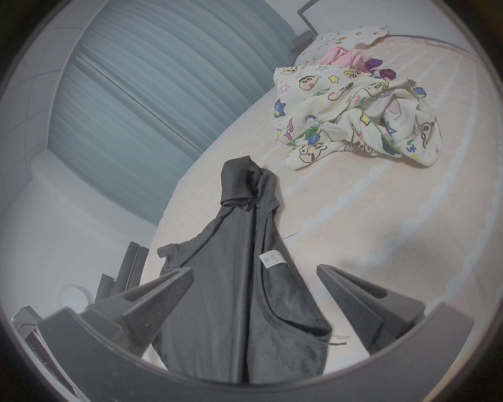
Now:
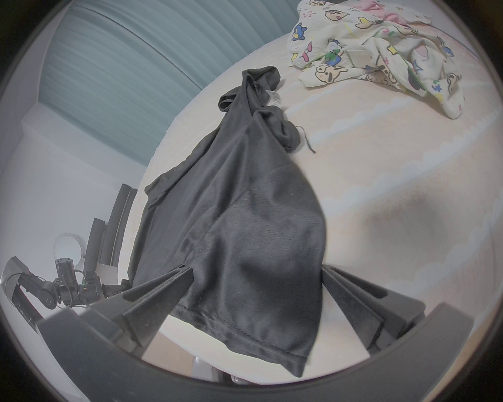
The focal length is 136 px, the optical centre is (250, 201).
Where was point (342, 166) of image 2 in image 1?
[330, 255]
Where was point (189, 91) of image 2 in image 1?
[190, 155]
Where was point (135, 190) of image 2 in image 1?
[145, 249]
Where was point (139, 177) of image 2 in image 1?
[149, 237]
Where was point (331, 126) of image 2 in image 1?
[318, 214]
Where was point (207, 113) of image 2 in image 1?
[210, 186]
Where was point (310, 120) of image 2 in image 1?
[300, 207]
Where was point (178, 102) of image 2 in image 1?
[181, 165]
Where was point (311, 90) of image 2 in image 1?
[298, 171]
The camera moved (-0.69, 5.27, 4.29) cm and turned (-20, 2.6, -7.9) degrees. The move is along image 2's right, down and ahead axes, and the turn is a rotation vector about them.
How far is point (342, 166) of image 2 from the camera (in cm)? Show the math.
In image 1: (330, 255)
Lens distortion: too large to triangulate
Depth ≈ 10.5 cm
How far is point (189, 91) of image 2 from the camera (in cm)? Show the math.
In image 1: (190, 155)
Lens distortion: too large to triangulate
Depth ≈ 113.3 cm
